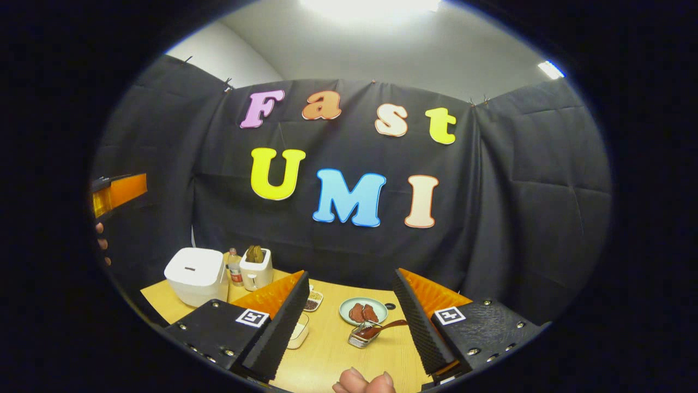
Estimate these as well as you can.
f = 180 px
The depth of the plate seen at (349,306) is 0.60 m.
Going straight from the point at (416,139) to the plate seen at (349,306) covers 0.96 m.
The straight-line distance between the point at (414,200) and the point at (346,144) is 0.47 m.
